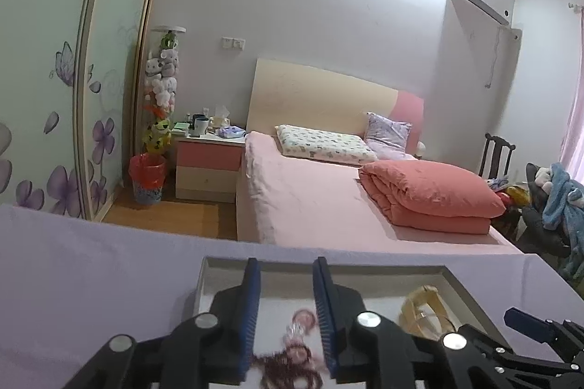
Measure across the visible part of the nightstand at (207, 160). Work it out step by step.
Real span ≈ 46.5 cm
Endpoints: (205, 200), (210, 133)
Span in pixels = √((210 - 205)² + (200 - 133)²) = 67 px
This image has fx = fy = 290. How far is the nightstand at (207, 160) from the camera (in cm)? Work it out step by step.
Distance from the camera = focal length · real span / span in pixels = 290 · 46.5 / 67 = 201.3 cm
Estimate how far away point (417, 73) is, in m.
2.165
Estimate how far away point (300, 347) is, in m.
0.234
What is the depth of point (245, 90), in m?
2.013
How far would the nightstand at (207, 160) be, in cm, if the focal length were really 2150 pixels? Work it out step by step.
Distance from the camera = focal length · real span / span in pixels = 2150 · 46.5 / 67 = 1492.2 cm
